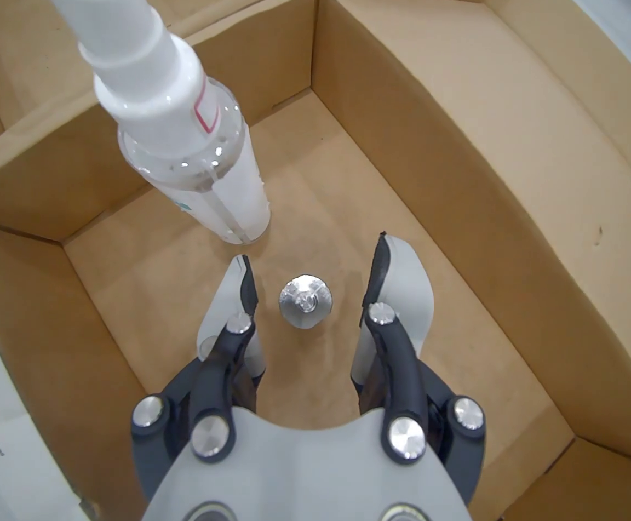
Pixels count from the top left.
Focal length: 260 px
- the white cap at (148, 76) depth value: 54 mm
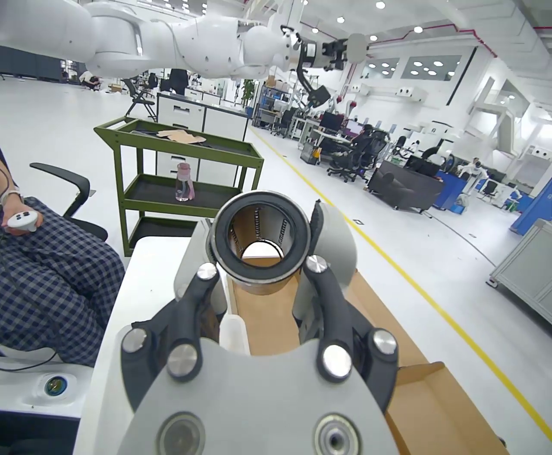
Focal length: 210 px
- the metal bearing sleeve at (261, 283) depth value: 98 mm
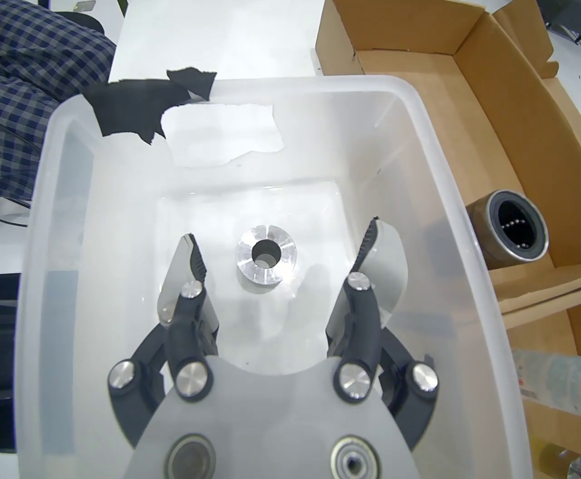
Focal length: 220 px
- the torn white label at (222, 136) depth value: 138 mm
